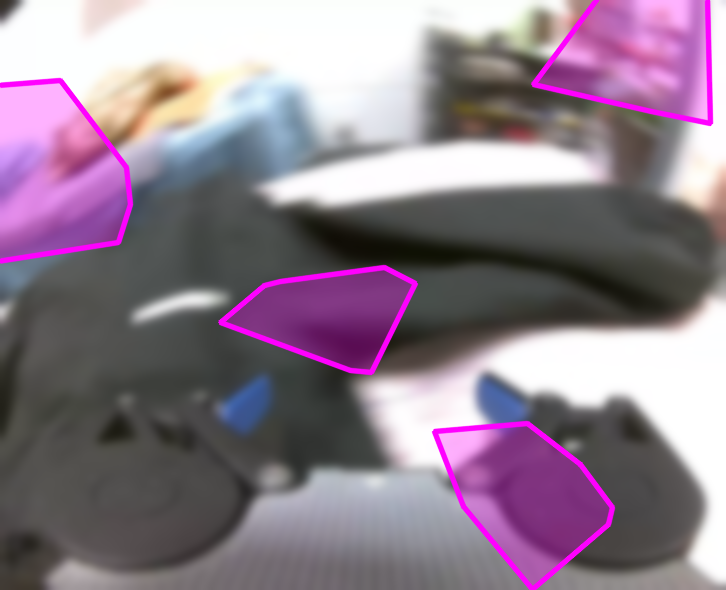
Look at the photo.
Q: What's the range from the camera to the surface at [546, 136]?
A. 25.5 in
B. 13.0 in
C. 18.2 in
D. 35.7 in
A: A.
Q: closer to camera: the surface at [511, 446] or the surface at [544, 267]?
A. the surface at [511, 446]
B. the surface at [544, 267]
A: A.
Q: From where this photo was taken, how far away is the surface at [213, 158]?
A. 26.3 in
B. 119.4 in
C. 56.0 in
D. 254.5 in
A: A.
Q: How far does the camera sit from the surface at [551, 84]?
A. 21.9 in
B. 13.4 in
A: A.
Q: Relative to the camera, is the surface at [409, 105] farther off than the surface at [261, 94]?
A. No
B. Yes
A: B.
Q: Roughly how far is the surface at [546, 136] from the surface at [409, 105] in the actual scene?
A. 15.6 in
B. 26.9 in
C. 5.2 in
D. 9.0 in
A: B.
